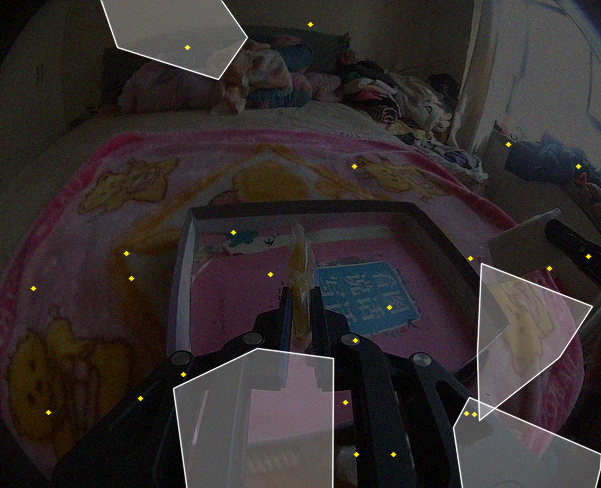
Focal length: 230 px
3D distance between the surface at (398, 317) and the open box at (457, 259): 4.6 inches
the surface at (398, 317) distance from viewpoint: 7.9 inches
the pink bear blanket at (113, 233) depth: 9.2 inches
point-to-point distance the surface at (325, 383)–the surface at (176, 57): 76.9 inches
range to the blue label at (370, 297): 8.4 inches
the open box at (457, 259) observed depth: 9.3 inches
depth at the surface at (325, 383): 2.5 inches
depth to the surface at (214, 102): 33.4 inches
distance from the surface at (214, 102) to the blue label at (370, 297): 40.2 inches
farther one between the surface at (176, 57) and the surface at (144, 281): the surface at (176, 57)
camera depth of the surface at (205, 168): 15.1 inches
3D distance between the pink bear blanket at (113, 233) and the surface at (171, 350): 8.4 inches
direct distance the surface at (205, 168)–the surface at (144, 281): 10.0 inches
